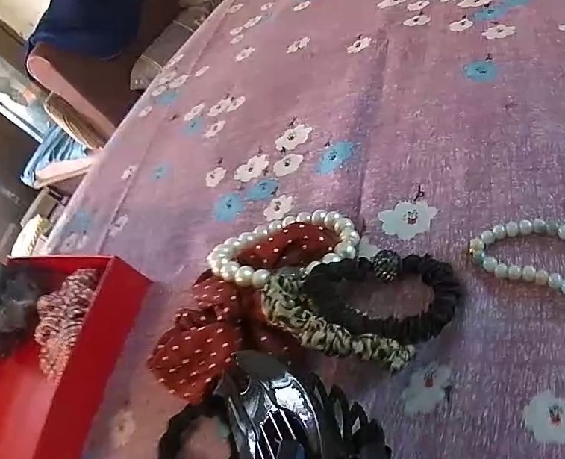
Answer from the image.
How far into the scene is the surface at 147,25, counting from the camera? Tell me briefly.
About 177 centimeters from the camera.

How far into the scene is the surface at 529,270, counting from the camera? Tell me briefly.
About 15 centimeters from the camera.

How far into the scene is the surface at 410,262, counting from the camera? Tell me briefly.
About 18 centimeters from the camera.

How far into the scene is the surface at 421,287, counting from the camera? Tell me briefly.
About 18 centimeters from the camera.

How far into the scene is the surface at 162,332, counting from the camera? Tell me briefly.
About 26 centimeters from the camera.

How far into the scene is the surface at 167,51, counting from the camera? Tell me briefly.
About 167 centimeters from the camera.

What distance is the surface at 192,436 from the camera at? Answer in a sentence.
It's 20 centimeters away.

